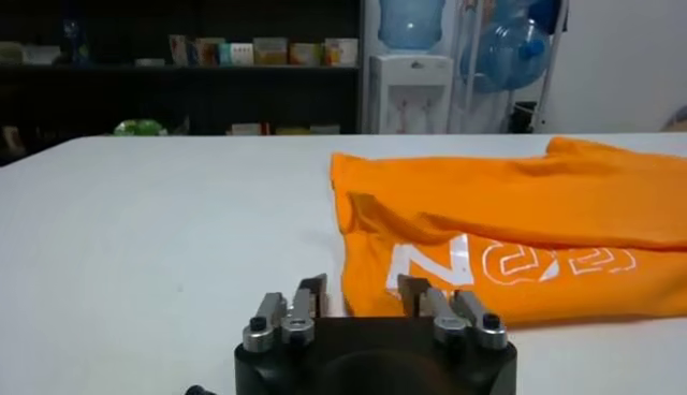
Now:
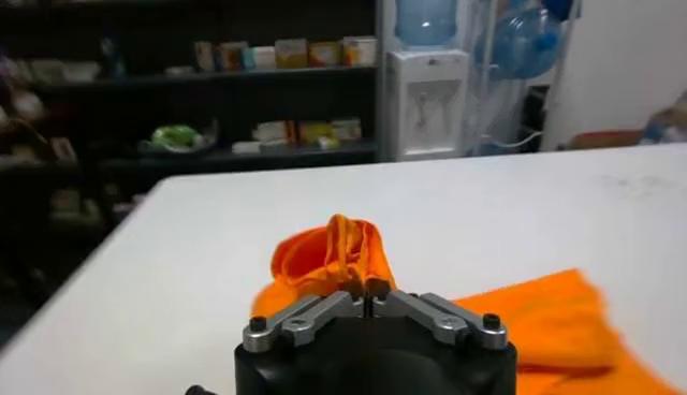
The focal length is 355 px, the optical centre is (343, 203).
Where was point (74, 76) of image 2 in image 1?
[33, 59]
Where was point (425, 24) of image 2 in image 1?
[410, 25]
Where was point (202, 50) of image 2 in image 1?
[176, 44]
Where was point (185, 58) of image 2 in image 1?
[158, 52]
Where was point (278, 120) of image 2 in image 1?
[254, 122]
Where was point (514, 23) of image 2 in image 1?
[500, 31]
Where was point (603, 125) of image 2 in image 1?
hidden
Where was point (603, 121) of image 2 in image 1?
hidden
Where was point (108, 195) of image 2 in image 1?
hidden
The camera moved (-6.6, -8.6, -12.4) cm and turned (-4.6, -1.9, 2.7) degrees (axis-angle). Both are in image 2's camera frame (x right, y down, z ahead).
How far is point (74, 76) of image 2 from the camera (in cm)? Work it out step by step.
Match in image 1: (33, 59)
Lens distortion: small
Without the rotation = (33, 59) rotated by (4.6, 1.9, -2.7) degrees = (36, 44)
Parallax in x = 36 - 74 = -38 px
Pixels from centre = 36 - 343 = -307 px
Depth = (focal length * move right - pixels from centre * move ahead) / parallax = (355 * (-6.6) - (-307) * (-12.4)) / (-38) = (-2343 - 3806.8) / (-38) = -6149.8 / (-38) = 161.8 cm
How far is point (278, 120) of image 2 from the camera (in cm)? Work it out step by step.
Match in image 1: (254, 122)
Lens distortion: small
Without the rotation = (254, 122) rotated by (4.6, 1.9, -2.7) degrees = (260, 96)
Parallax in y = 96 - 120 = -24 px
Pixels from centre = 96 - 203 = -107 px
Depth = (focal length * move down - pixels from centre * move ahead) / parallax = (355 * (-8.6) - (-107) * (-12.4)) / (-24) = (-3053 - 1326.8) / (-24) = -4379.8 / (-24) = 182.5 cm
